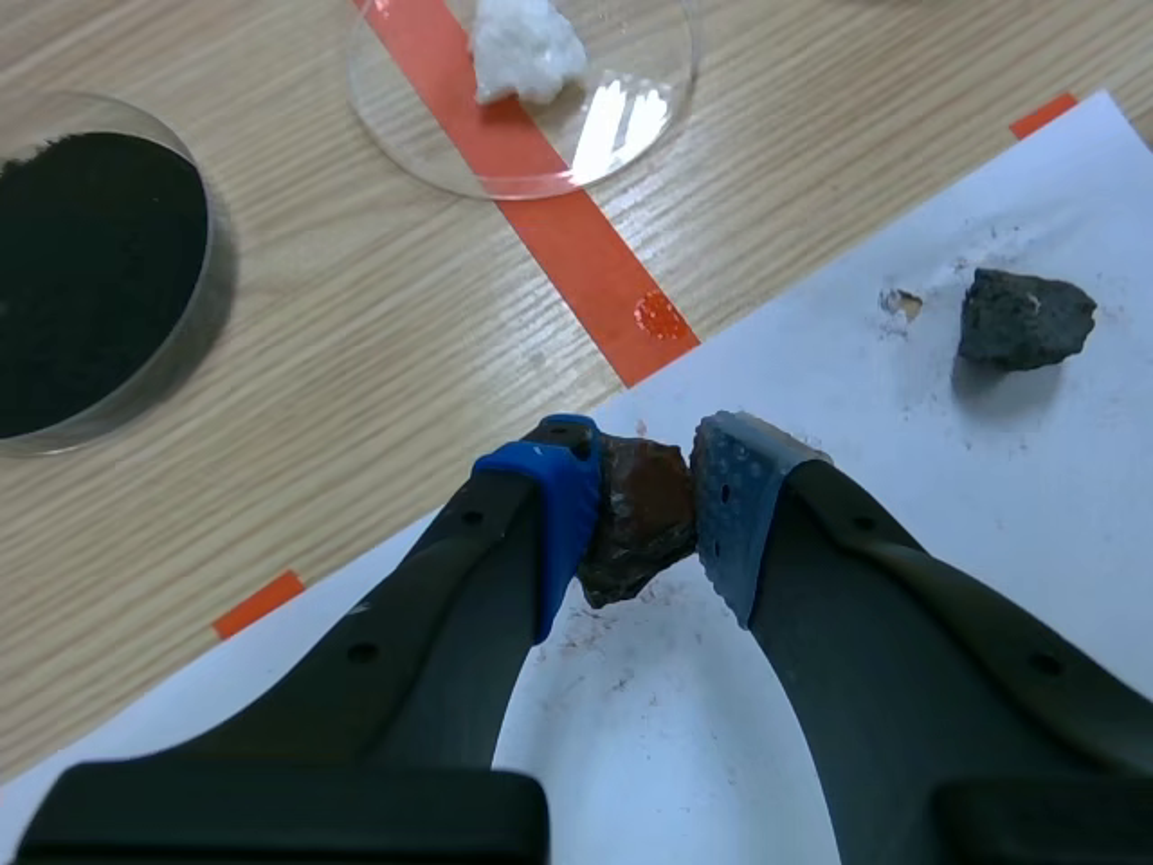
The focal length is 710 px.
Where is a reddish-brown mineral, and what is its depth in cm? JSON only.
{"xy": [642, 521], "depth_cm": 13.8}
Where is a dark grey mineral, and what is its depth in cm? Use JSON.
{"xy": [1025, 316], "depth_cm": 13.9}
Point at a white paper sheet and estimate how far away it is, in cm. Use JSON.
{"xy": [1013, 523], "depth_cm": 14.6}
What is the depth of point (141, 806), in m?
0.049
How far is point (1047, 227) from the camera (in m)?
0.163
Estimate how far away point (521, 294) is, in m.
0.164
